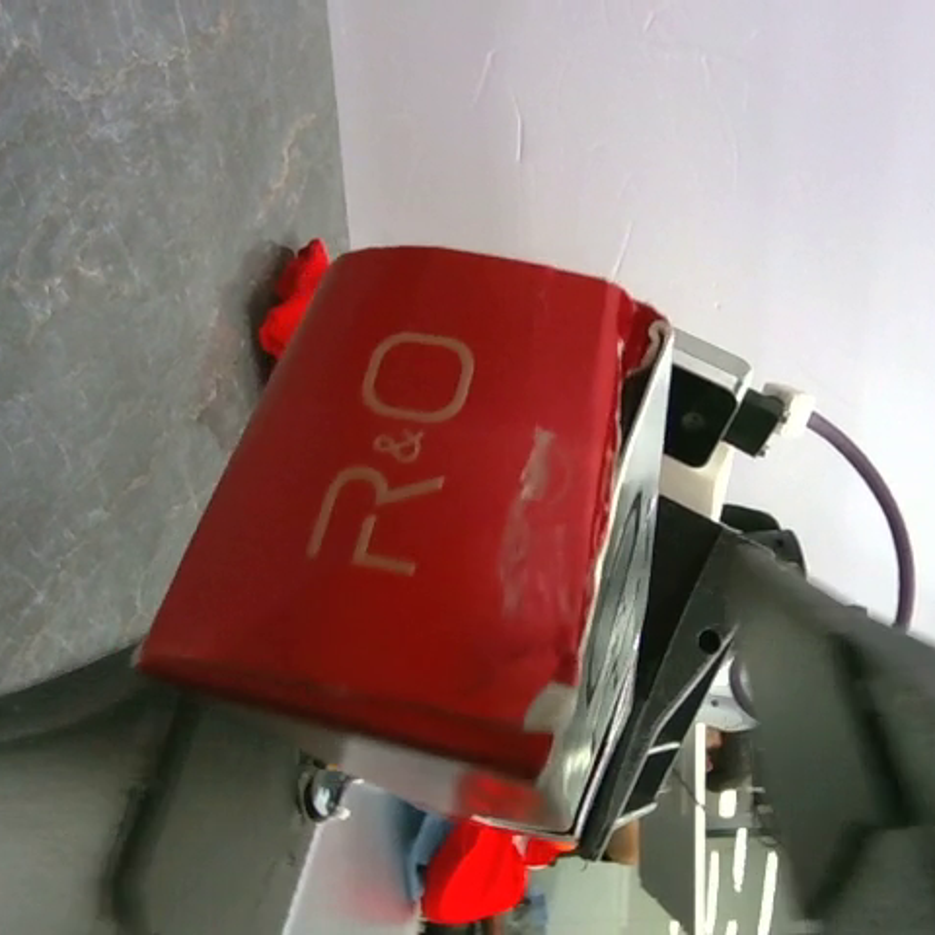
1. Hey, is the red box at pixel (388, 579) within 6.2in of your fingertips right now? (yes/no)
Yes
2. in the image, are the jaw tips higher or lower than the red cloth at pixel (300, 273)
Lower
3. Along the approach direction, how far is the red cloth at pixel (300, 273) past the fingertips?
33.4cm
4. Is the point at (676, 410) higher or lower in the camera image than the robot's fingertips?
Higher
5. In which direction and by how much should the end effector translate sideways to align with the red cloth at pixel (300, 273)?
15.0cm left
